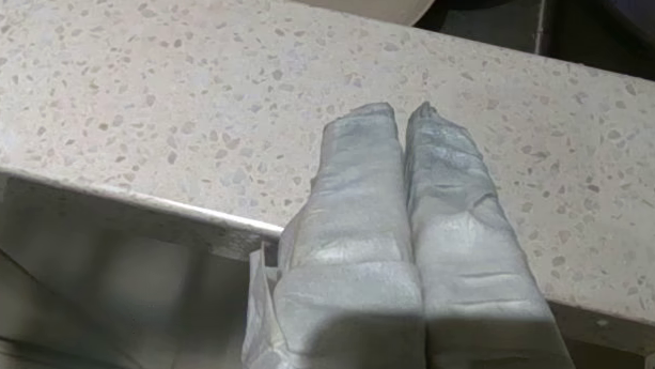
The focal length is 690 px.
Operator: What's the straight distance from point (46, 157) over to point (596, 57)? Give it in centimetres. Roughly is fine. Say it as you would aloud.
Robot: Thirty-five centimetres.
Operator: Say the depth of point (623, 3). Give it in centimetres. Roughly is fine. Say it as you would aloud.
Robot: Forty-two centimetres.
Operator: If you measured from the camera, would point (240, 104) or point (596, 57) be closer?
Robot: Point (240, 104).
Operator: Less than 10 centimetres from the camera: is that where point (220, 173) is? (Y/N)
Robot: N.
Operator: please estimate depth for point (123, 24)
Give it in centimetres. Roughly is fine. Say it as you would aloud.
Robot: Twenty-eight centimetres.
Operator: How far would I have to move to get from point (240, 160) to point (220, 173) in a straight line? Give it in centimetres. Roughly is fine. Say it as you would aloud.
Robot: One centimetre.
